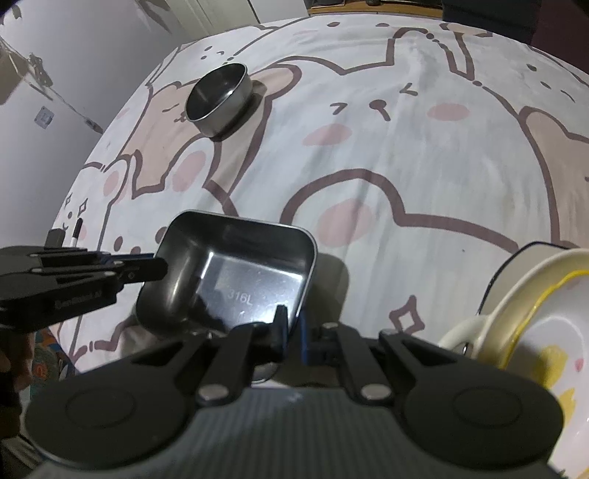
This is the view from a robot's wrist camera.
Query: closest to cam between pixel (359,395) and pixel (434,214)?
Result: Pixel (359,395)
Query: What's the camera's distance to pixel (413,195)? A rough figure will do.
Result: 22 cm
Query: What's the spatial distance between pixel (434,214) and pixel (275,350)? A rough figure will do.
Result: 18 cm
